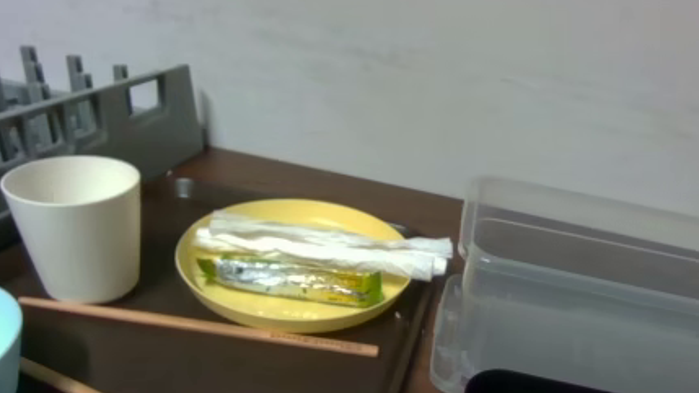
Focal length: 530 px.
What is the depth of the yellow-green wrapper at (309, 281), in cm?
38.6
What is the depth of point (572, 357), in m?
0.34
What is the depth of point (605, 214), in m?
0.42
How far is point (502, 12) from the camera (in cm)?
51.4
